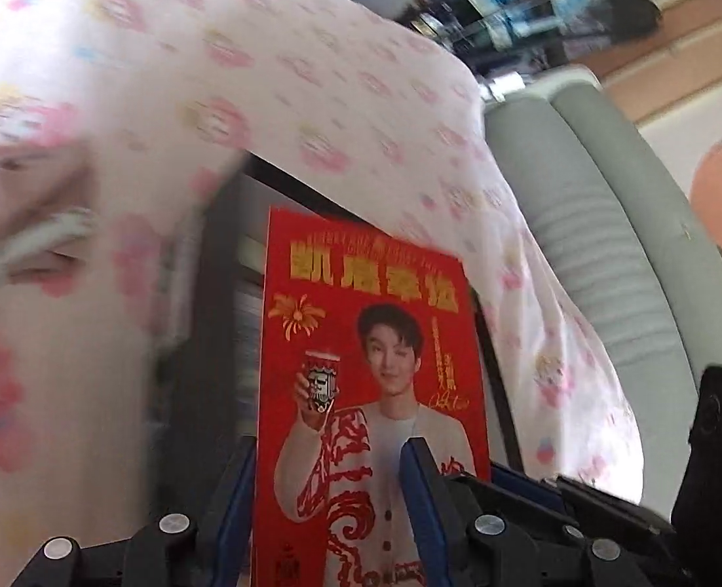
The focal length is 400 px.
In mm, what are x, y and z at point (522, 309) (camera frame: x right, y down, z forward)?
(263, 20, 620)

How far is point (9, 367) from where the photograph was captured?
0.153m

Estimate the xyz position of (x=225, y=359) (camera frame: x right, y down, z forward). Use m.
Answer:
(-0.063, 0.030, 0.177)

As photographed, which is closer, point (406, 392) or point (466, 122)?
point (406, 392)

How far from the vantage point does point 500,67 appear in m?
1.781

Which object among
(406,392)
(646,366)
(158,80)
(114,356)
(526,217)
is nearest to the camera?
(406,392)

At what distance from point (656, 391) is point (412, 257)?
0.865 metres

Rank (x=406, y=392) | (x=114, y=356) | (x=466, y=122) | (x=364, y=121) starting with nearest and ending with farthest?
(x=406, y=392)
(x=114, y=356)
(x=364, y=121)
(x=466, y=122)

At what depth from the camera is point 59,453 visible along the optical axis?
0.513ft

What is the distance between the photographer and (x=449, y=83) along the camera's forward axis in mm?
953

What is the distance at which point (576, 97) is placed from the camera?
1156mm

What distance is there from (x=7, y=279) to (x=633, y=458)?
0.787m

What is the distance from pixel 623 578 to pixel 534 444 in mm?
491

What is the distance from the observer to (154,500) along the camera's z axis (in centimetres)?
18.7

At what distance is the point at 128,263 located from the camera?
0.239 metres

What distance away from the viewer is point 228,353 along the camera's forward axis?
6.94 inches

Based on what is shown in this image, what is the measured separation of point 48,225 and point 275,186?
6.14 inches

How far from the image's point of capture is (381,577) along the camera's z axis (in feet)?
0.321

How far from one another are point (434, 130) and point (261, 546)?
2.696 feet

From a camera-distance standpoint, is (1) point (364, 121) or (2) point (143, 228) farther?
(1) point (364, 121)

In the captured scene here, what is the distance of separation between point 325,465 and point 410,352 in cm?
4.9

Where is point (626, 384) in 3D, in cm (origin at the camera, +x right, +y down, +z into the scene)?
(59.8, 17.9, 74.0)

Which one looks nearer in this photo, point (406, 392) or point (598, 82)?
point (406, 392)
